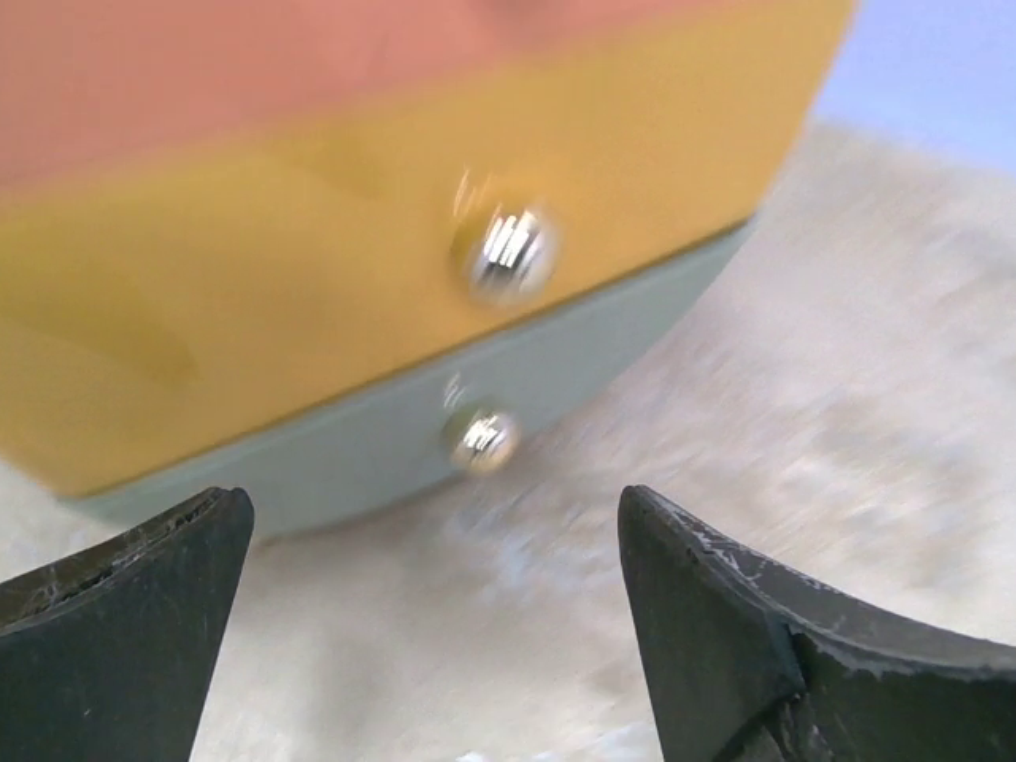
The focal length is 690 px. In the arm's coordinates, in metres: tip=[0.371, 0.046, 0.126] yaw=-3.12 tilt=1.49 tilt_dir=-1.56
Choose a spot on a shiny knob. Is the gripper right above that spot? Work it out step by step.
Shiny knob: pixel (481, 427)
Going straight down, the gripper lands at: (422, 646)
Offset right in the picture ≈ 0.015 m
Offset up in the picture ≈ 0.046 m
Picture right, in the arm's axes = (cos(yaw), sin(yaw)) = (cos(-3.12), sin(-3.12)) = (-1.000, -0.022)
Picture up, in the arm's axes = (-sin(yaw), cos(yaw)) = (0.022, -1.000)
Move = offset right * picture right + offset up * picture up = 0.015 * (-1.000, -0.022) + 0.046 * (0.022, -1.000) = (-0.014, -0.046) m
Goal = tip + move = (0.371, 0.046) + (-0.014, -0.046) = (0.357, 0.000) m
Distance to move = sqrt((-0.014)^2 + (-0.046)^2) = 0.048 m
Lined up (within 0.02 m)? 0.048 >= 0.02, so no
